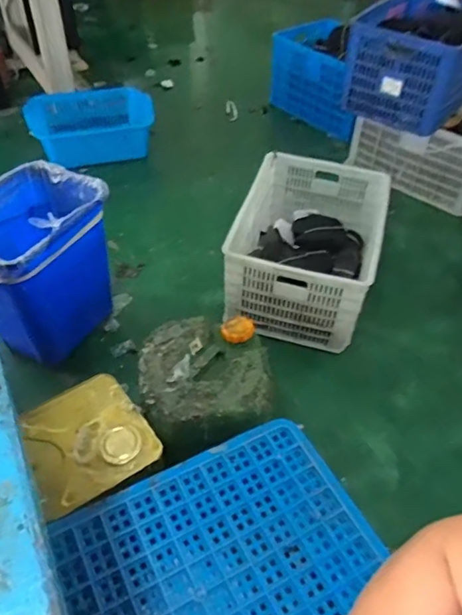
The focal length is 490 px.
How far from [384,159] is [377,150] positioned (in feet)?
0.16

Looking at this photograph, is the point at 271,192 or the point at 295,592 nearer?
the point at 295,592

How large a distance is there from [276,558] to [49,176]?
1152 millimetres

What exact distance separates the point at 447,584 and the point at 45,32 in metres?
2.64

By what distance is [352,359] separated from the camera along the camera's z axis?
1.48 m

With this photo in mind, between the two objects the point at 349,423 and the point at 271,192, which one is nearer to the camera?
the point at 349,423

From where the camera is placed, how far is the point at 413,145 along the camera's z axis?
6.658ft

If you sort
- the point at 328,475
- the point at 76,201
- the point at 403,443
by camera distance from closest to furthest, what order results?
the point at 328,475 → the point at 403,443 → the point at 76,201

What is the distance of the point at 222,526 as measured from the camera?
80.9 cm

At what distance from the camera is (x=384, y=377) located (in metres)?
1.44

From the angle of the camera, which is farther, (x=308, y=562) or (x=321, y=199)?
(x=321, y=199)

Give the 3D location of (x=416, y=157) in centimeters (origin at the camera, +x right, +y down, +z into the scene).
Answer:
(77.3, -62.2, 205.5)

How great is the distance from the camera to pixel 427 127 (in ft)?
6.31

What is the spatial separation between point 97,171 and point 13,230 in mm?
845

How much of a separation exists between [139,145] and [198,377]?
1.63 meters

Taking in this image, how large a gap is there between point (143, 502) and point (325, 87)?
2.32 metres

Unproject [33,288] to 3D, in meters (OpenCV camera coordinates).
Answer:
(-0.483, -0.046, 1.207)

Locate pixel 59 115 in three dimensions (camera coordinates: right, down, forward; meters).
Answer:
(-0.814, -0.911, 2.388)

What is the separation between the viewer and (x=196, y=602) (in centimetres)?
72.6

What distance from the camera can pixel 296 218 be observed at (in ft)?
6.18

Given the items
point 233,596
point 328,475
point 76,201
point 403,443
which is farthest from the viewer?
point 76,201

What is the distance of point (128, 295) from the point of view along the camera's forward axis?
1.65m

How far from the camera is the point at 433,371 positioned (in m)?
1.42
